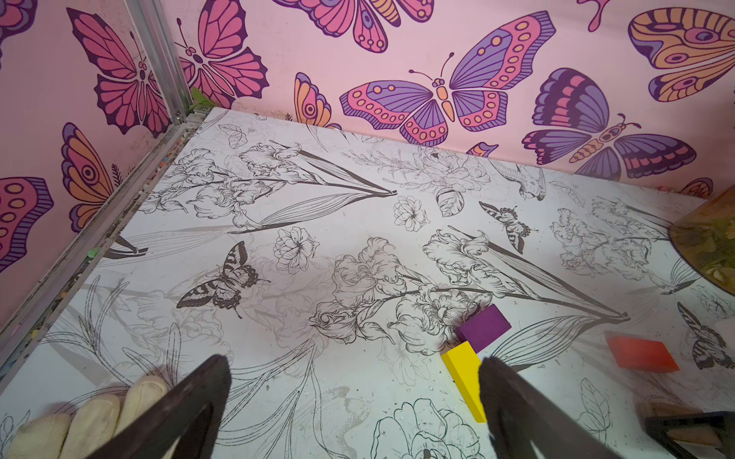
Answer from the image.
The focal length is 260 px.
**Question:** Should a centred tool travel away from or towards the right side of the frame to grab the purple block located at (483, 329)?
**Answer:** towards

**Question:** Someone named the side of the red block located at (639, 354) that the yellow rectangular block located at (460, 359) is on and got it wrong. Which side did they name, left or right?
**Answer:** right

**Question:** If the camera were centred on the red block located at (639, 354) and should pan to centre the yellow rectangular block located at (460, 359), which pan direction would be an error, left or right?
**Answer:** right

